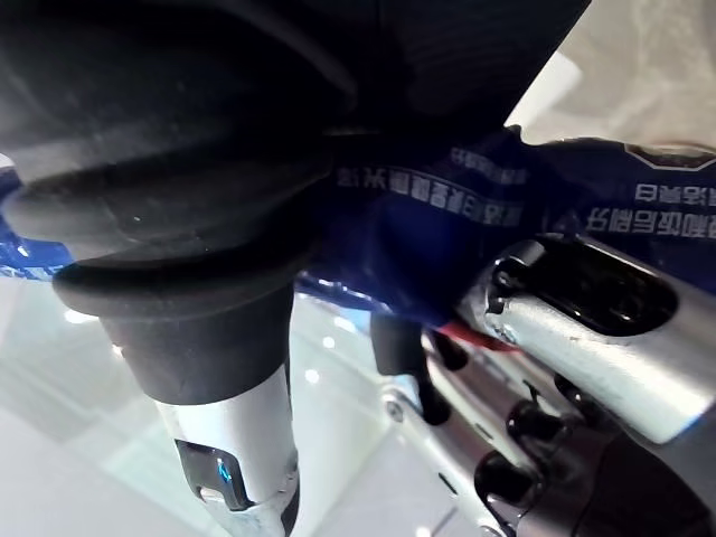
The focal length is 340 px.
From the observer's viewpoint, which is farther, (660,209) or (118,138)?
(660,209)

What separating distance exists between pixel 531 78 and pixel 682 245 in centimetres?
6.8

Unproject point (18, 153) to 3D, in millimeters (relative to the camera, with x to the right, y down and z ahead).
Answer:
(-50, -19, 50)

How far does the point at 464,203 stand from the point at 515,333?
34 mm

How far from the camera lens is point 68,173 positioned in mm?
51

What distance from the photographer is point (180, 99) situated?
1.84 inches

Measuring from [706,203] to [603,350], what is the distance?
74mm

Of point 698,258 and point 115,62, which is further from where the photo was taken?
point 698,258

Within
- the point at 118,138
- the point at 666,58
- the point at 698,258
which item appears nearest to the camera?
the point at 118,138

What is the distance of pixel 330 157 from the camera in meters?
0.068

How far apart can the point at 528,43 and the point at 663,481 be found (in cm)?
11.4

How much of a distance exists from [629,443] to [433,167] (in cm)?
9.9

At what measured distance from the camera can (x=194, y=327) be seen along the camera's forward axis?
0.072 m

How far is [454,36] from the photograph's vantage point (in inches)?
2.28

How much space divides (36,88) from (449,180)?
78 mm

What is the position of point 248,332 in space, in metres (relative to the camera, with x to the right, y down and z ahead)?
(-0.024, 0.012, 0.080)

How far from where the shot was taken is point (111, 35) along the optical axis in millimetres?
48

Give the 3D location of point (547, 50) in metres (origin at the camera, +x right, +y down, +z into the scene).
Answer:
(0.037, -0.043, 0.063)

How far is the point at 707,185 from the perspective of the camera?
0.300 feet

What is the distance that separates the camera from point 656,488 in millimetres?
90

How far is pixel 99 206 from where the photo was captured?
0.050 metres

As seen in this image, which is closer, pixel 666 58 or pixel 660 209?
pixel 660 209

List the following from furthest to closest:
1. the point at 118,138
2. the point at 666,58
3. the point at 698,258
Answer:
the point at 666,58, the point at 698,258, the point at 118,138
